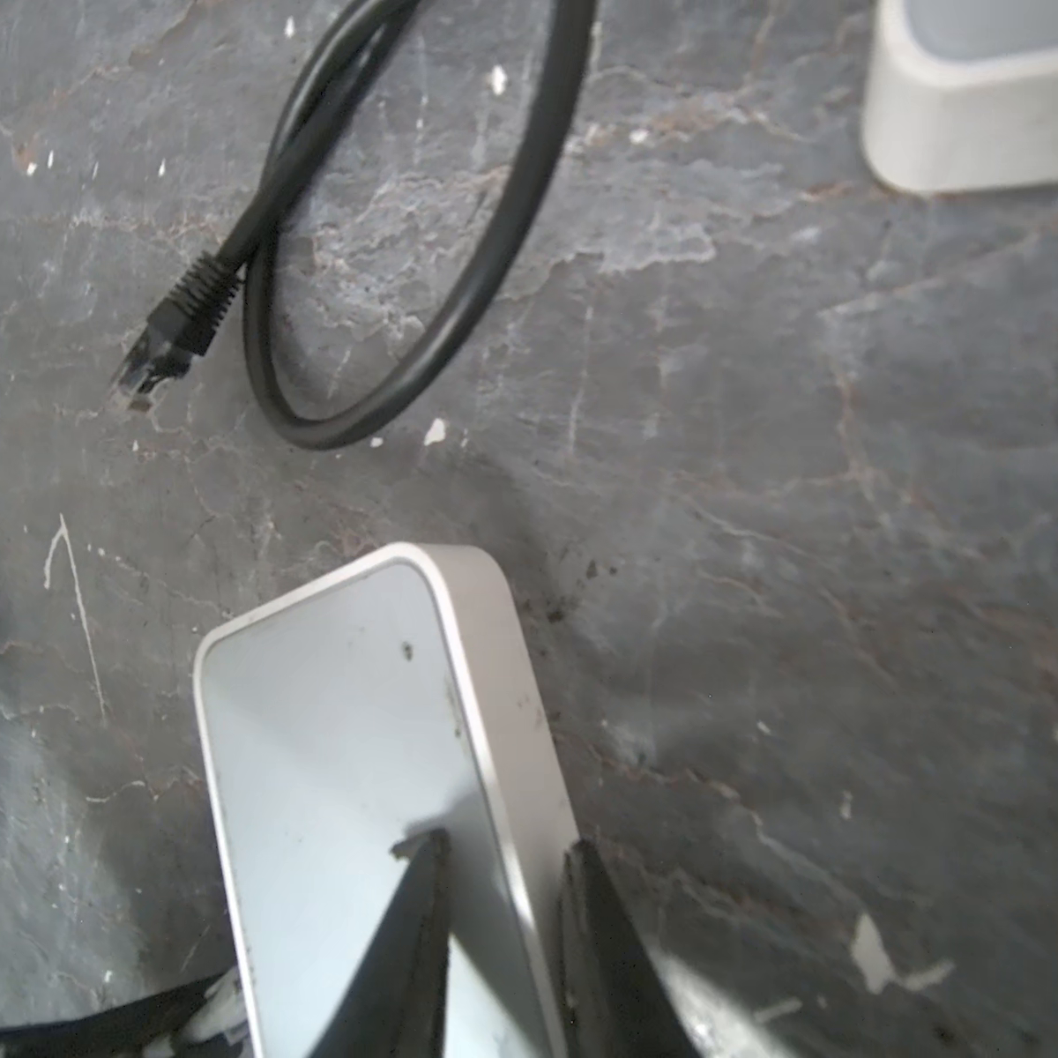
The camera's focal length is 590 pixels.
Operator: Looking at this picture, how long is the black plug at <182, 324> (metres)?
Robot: 0.04
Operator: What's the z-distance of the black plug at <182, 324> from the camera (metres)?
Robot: 0.14
